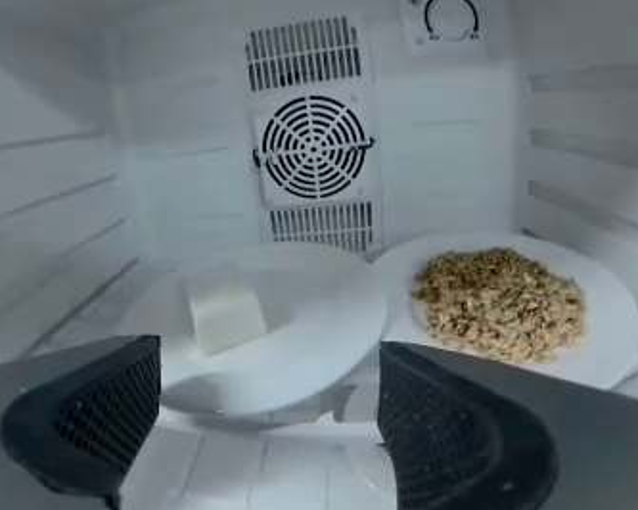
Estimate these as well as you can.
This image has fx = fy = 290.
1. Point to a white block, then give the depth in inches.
219,317, 5.2 inches
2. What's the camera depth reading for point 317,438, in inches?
Roughly 4.2 inches
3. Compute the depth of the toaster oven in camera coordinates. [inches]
No toaster oven in view
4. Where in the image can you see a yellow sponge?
Not in this picture
